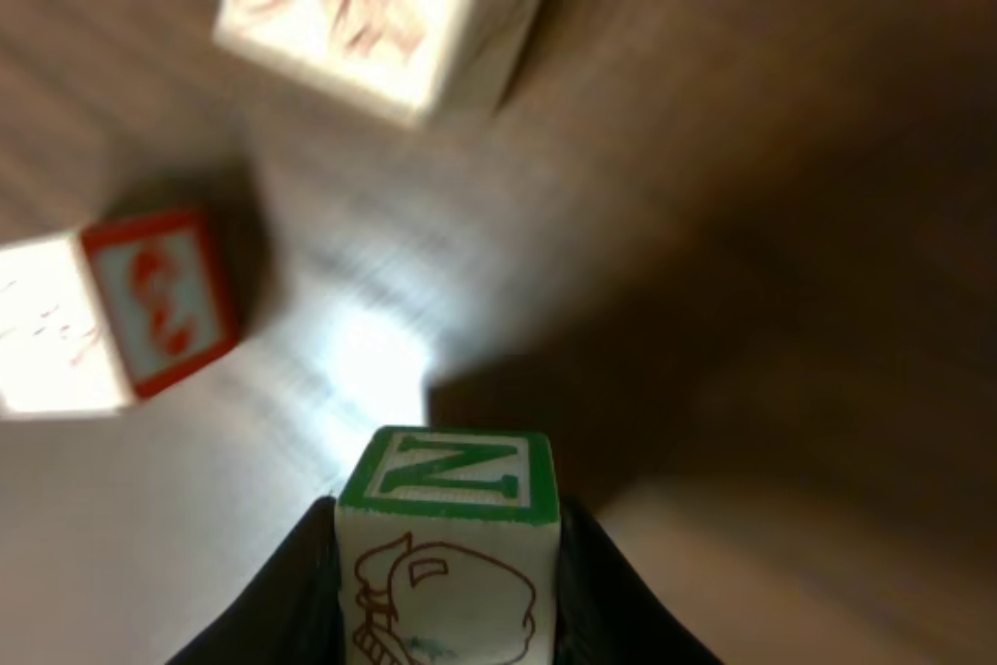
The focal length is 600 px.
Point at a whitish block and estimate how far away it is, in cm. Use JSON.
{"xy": [447, 516], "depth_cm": 7.6}
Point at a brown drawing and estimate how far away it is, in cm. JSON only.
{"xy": [401, 571], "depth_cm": 7.9}
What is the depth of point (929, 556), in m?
0.088
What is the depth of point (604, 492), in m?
0.103
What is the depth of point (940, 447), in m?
0.083
